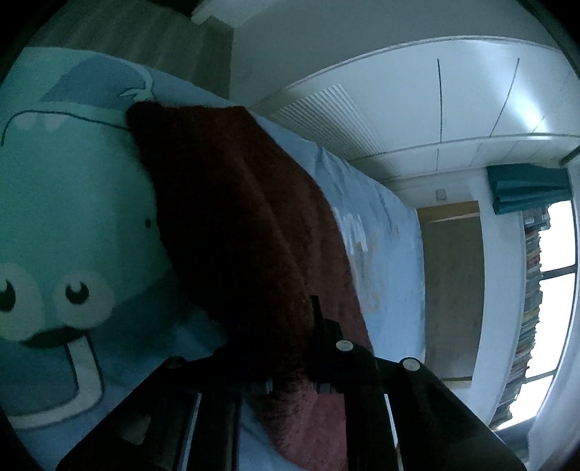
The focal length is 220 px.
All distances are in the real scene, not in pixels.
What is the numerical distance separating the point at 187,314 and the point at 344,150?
105.0 centimetres

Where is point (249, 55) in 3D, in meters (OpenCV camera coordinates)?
(-0.146, -0.660, 0.565)

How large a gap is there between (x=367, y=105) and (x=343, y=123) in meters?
0.132

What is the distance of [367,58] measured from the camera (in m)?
0.395

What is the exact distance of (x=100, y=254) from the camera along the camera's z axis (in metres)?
0.062

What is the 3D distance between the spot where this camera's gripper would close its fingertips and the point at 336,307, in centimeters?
6.2

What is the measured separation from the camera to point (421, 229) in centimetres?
143.9

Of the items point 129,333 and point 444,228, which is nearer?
point 129,333

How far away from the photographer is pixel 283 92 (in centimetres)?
52.5

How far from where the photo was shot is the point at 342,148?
0.958 m

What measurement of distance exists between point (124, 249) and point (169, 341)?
0.044 metres

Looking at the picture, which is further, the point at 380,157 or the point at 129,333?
the point at 380,157

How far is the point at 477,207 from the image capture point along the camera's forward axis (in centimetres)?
119.6

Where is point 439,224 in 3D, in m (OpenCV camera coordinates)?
(1.081, -0.140, 1.368)

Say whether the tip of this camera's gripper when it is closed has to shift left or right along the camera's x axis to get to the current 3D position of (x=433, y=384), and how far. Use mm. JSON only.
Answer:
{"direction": "right", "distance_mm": 49}

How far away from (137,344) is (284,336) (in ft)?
0.207

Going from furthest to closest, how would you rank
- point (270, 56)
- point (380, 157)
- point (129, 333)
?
point (380, 157), point (270, 56), point (129, 333)

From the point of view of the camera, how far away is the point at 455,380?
3.923 ft

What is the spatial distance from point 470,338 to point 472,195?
1103 millimetres

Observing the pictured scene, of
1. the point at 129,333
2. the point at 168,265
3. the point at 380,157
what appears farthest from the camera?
the point at 380,157

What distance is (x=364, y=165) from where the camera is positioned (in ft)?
3.957

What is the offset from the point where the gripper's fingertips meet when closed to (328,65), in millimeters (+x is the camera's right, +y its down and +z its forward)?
(97, -497, 307)

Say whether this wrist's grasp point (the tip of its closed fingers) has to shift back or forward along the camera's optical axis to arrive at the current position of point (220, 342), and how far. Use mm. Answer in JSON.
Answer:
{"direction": "back", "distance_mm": 30}

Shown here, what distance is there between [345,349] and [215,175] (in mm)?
94

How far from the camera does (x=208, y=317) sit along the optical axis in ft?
0.323

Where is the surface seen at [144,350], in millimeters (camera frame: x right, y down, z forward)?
(-62, 45, 71)
